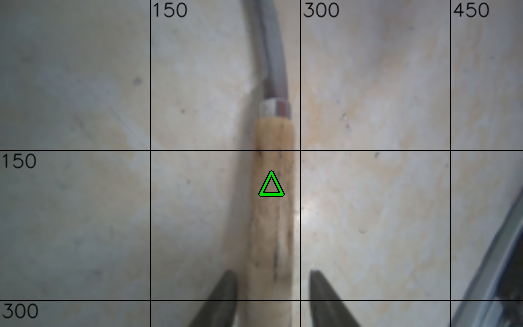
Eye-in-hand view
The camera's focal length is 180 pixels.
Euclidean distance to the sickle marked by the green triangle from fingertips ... 5 cm.
